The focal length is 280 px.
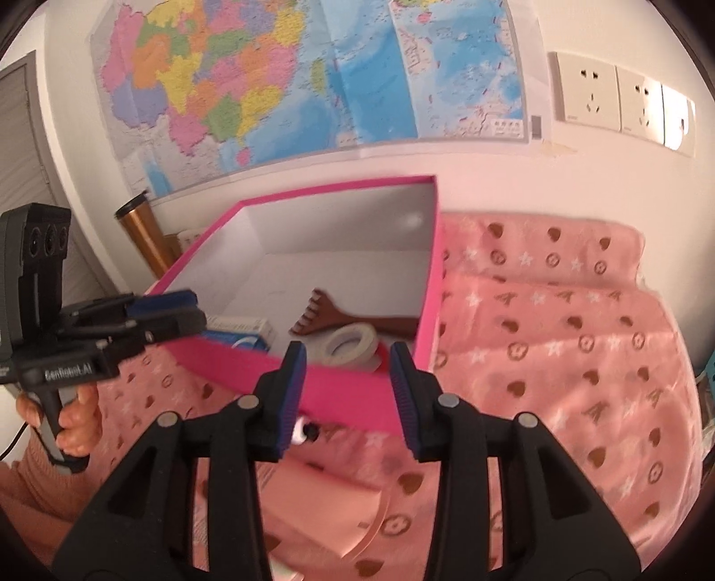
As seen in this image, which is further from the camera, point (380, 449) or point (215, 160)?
point (215, 160)

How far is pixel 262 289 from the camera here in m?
0.384

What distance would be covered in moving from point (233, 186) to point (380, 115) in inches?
11.35

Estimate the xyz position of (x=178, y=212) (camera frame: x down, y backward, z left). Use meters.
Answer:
(-0.160, -0.553, 0.401)

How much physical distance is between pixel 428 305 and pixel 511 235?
0.203m

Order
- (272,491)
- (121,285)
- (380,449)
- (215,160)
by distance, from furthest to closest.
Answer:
(121,285) > (215,160) > (380,449) > (272,491)

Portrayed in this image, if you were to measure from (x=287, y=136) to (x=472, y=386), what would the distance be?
0.376 metres

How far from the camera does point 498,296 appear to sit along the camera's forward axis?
0.274 meters

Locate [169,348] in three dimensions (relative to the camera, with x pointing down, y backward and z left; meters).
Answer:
(0.076, -0.256, 0.199)

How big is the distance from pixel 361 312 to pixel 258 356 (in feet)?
0.531

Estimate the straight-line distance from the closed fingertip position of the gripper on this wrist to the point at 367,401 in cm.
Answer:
4.3

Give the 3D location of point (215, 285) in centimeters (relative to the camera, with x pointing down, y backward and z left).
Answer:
(0.7, -35.4, 18.3)

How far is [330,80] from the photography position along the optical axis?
0.270m

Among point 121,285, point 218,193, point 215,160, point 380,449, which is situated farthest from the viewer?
point 121,285

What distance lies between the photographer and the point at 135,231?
0.422 metres

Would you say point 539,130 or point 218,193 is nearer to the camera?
point 539,130

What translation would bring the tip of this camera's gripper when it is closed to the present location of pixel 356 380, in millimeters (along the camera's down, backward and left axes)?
(15, -5, -4)

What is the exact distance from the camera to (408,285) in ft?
1.031

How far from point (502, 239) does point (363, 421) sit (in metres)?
0.257

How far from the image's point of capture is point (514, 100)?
0.209 m

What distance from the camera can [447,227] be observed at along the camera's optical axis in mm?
320

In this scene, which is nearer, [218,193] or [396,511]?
[396,511]

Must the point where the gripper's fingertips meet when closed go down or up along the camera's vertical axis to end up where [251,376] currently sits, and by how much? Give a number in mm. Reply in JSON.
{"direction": "down", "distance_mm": 37}

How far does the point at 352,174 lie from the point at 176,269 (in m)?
0.259

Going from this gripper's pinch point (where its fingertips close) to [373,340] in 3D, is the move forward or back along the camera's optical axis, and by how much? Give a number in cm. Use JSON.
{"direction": "forward", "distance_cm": 10.9}

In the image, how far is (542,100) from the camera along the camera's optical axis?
0.629ft

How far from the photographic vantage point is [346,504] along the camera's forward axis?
152mm
